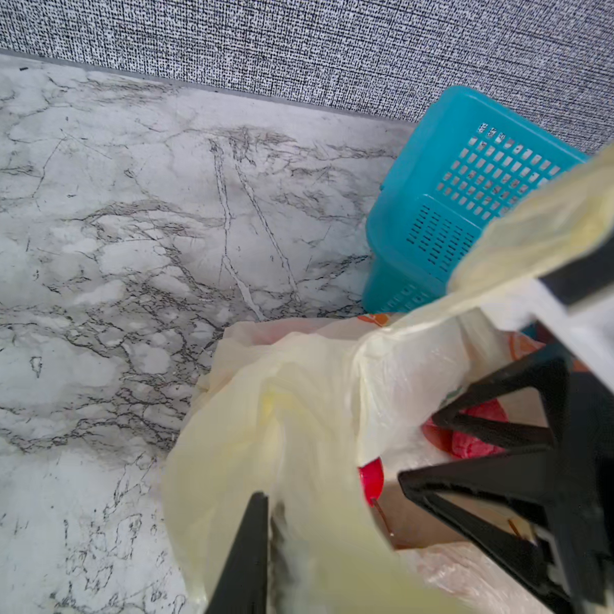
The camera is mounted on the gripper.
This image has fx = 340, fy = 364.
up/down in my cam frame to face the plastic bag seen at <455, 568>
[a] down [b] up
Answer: [a]
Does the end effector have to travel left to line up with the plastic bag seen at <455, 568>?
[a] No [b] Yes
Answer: [a]
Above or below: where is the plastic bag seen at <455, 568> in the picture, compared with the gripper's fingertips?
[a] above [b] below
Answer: [b]
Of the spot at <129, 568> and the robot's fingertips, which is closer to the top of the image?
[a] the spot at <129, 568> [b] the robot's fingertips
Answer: [b]
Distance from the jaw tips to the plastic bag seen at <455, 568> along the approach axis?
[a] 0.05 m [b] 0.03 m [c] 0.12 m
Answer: [a]
